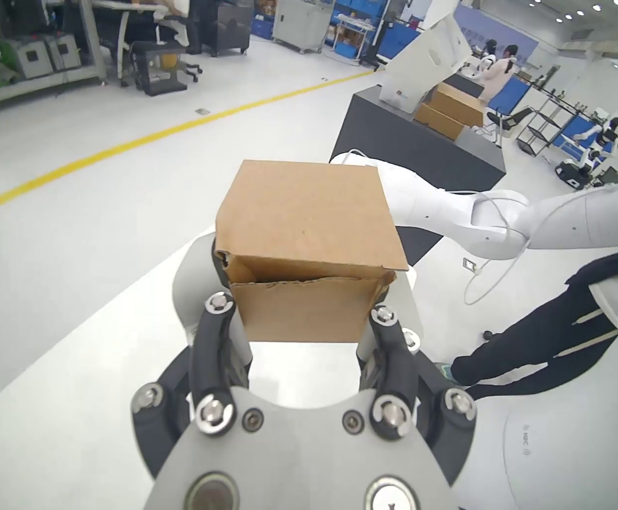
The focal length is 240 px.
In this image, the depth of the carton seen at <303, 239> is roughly 100 millimetres.
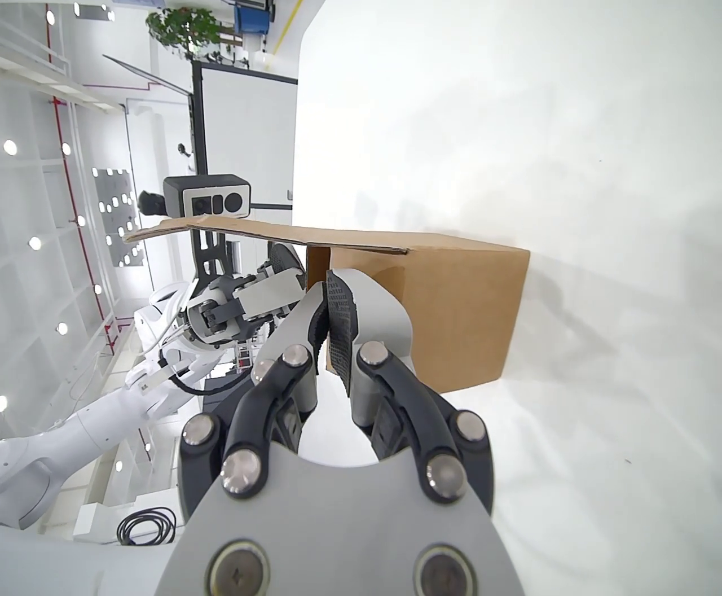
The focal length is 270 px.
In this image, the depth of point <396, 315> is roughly 96 millimetres.
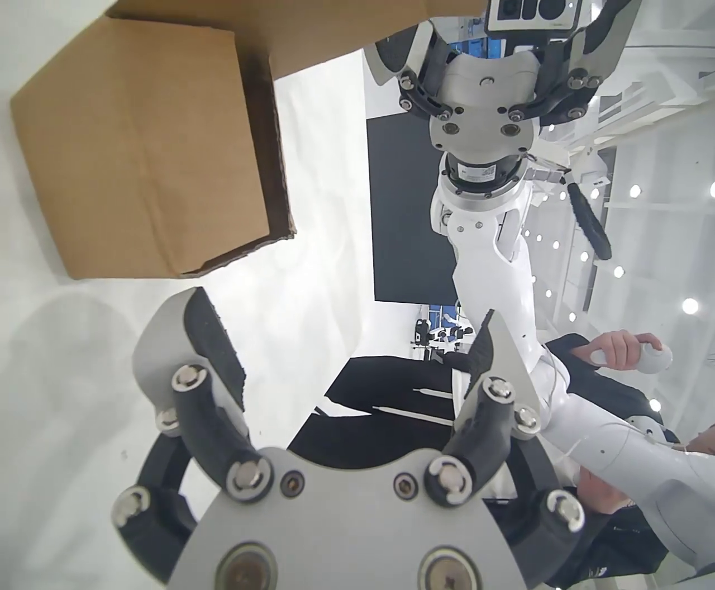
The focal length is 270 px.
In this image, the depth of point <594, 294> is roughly 5497 millimetres.
